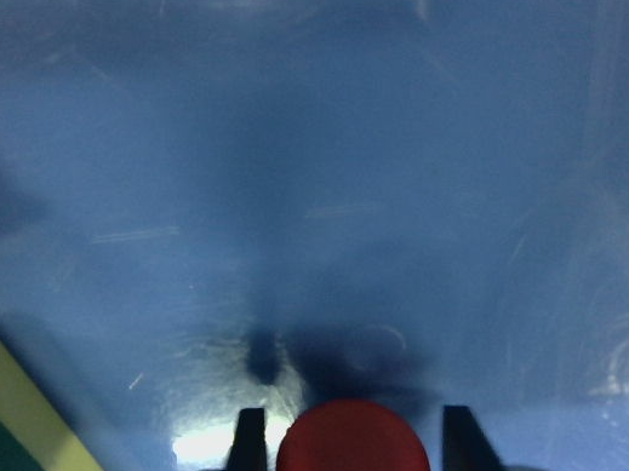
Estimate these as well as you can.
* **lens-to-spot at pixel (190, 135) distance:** 4 inches
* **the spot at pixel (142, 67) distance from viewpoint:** 4 inches
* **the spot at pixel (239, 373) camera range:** 6 inches
